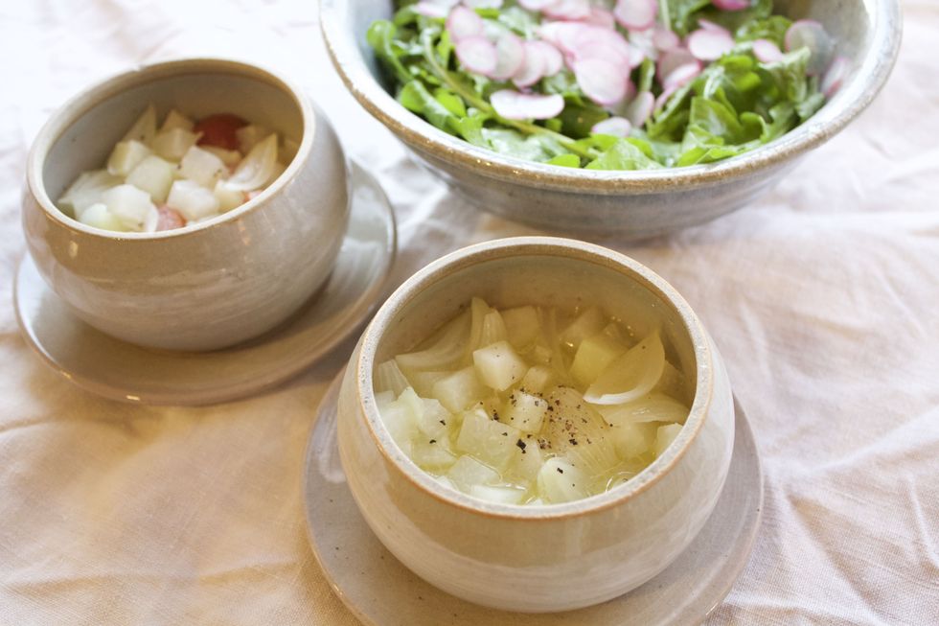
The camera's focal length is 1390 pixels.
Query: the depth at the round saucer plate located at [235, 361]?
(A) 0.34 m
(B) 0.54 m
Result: (B) 0.54 m
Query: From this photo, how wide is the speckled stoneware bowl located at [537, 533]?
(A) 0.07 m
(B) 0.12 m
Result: (B) 0.12 m
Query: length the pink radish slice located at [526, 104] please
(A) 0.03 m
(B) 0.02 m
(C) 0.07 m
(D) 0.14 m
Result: (A) 0.03 m
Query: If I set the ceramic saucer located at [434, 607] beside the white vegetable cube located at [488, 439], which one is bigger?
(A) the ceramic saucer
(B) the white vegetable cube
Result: (A) the ceramic saucer
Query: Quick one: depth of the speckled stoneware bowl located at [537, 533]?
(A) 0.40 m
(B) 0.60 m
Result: (A) 0.40 m
